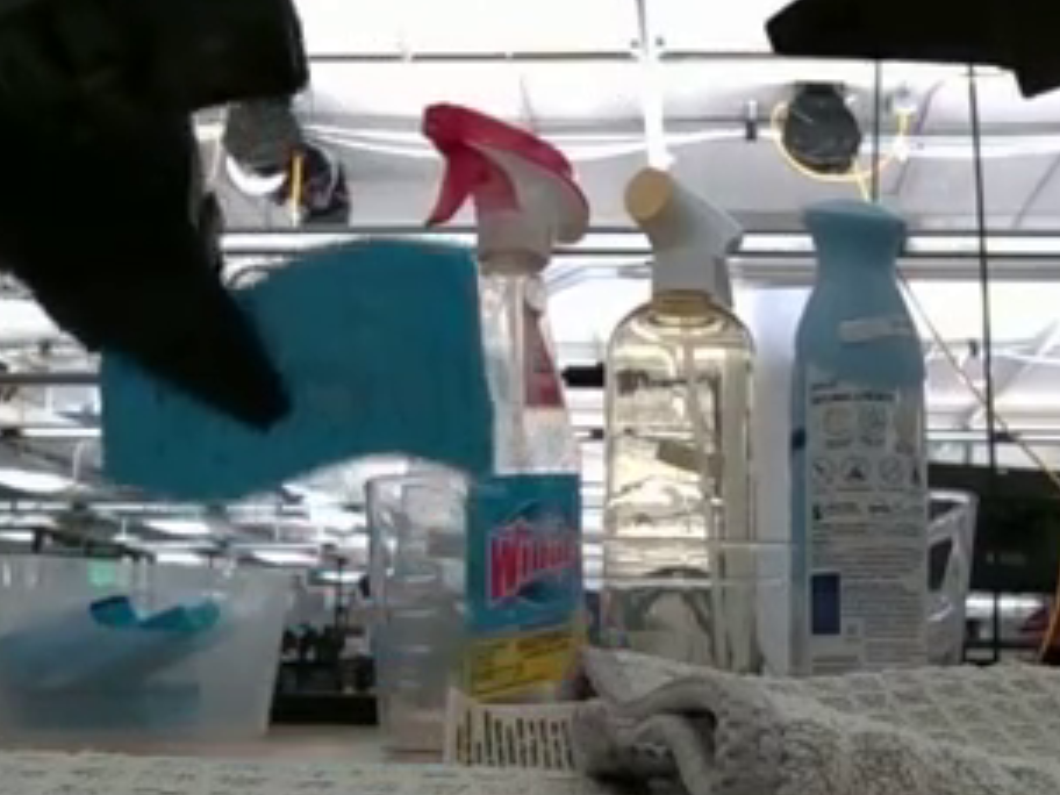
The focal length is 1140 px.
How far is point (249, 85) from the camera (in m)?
0.35
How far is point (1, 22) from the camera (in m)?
0.23
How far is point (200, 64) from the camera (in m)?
0.33
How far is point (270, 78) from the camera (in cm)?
35.1
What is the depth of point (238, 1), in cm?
31.1
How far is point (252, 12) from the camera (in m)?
0.31
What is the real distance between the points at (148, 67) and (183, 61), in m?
0.01
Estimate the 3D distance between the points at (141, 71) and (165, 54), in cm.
1.5
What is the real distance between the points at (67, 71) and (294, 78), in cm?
7.1
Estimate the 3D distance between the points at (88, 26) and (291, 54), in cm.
6.5
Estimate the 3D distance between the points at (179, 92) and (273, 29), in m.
0.04
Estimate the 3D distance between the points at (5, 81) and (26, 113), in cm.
1.4
